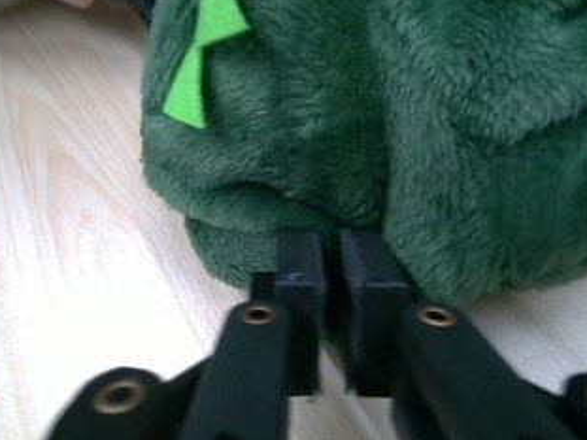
From the viewpoint of this photo, the spike seen at 199,57 is 0.095m away.
Of pixel 14,31 and the plush seen at 450,114, the one sitting further away is pixel 14,31.
The z-distance from the camera to pixel 227,308 is 0.121m.
